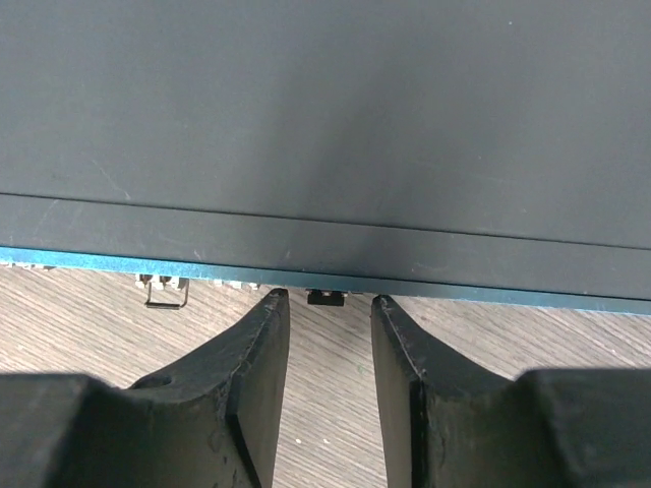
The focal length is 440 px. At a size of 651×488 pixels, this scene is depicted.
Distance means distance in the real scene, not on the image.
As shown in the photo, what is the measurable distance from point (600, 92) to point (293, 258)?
0.096m

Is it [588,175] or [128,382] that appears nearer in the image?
[588,175]

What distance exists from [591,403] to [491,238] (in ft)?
0.324

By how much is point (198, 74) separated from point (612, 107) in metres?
0.113

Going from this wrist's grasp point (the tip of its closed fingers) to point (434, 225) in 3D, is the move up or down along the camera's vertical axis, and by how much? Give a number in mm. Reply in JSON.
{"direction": "up", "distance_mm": 25}

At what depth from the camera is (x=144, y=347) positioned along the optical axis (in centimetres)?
18.2

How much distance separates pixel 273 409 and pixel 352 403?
0.075 metres

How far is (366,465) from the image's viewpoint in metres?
0.190

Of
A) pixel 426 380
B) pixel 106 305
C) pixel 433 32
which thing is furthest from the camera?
pixel 106 305

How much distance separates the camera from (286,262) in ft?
0.423

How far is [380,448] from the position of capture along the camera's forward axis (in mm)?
189

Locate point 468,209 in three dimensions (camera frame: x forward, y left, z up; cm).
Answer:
(12.4, -4.1, 1.0)

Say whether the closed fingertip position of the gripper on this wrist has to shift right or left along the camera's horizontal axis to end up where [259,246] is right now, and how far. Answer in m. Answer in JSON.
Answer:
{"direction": "left", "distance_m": 0.020}

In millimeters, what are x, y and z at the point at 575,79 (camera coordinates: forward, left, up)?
(116, -67, 44)

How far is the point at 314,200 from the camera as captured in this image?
0.125 m

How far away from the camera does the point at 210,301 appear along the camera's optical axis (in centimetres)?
17.7

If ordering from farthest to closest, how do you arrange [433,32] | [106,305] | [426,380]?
[106,305] > [433,32] > [426,380]

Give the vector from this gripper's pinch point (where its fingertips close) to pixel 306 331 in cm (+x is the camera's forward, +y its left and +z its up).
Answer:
(3.0, 0.9, -1.6)

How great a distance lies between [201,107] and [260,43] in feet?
0.076

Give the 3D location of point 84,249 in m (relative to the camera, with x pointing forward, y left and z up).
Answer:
(0.130, 0.070, -0.002)

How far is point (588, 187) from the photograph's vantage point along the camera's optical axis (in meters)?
0.122

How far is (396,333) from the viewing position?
0.102m

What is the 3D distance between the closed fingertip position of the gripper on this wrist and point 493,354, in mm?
79

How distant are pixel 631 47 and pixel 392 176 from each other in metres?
0.072

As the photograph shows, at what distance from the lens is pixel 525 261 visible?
127 mm

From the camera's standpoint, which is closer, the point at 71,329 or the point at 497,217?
the point at 497,217
